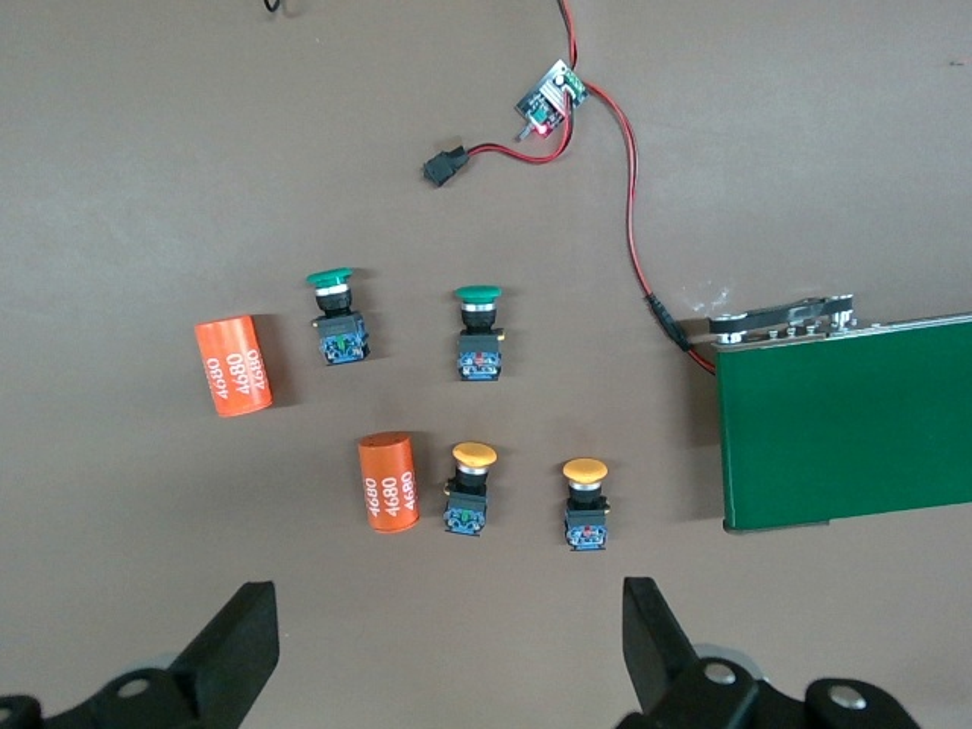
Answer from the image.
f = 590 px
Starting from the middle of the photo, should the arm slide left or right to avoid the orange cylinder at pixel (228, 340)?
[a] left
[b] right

[b] right

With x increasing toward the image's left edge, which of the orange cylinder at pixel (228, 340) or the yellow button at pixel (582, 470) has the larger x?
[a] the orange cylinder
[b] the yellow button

[a] the orange cylinder

